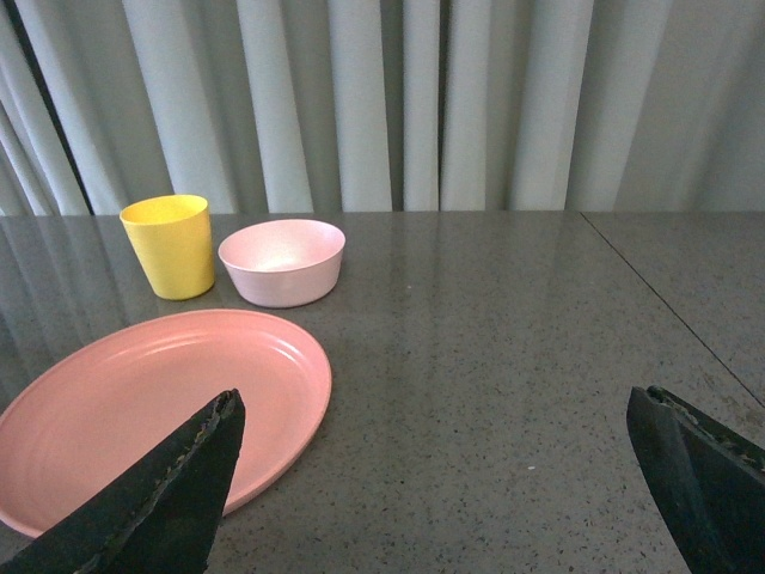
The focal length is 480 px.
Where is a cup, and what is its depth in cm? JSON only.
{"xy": [169, 232], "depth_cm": 41.1}
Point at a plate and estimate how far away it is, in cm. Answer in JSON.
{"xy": [97, 411], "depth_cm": 31.9}
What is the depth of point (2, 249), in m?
0.564
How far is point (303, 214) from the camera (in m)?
0.660
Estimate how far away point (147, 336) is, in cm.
37.4
